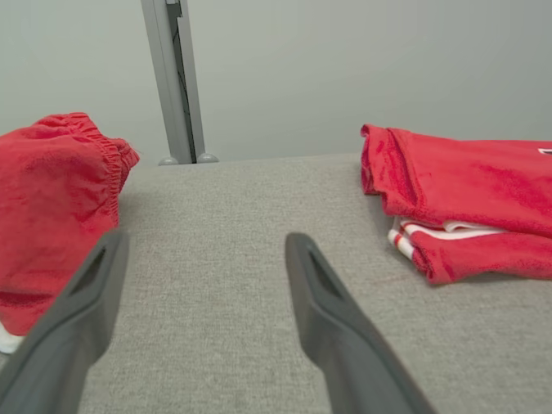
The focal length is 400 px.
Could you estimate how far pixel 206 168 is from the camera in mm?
410

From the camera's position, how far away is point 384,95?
672 millimetres

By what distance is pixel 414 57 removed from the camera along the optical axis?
0.645 metres

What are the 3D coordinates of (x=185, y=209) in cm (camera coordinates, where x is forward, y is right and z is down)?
(31.9, -7.4, 0.1)

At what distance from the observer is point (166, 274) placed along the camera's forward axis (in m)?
0.247

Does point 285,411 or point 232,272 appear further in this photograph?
point 232,272

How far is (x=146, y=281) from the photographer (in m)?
0.241

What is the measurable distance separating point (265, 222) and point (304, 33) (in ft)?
1.373

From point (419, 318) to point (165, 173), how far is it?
10.73 inches

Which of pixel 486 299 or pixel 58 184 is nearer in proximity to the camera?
pixel 58 184

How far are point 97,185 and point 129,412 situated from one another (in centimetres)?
13.6

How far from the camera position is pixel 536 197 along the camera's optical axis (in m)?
0.287

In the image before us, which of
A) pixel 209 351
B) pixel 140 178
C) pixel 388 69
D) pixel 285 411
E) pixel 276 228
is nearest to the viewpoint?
pixel 285 411

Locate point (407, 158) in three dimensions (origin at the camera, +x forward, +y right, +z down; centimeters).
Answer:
(31.6, 9.6, -3.6)

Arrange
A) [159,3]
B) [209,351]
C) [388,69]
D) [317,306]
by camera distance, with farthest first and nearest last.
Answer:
[388,69], [159,3], [209,351], [317,306]

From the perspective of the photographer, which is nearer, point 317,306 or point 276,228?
point 317,306

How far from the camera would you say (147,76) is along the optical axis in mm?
629

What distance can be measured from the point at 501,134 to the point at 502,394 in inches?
24.56

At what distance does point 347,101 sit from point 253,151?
17.3cm

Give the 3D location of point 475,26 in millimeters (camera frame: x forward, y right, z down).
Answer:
(627, 285, -261)

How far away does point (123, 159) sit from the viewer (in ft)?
0.926

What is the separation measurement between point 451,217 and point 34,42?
644mm

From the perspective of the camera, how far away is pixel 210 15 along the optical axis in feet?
1.947
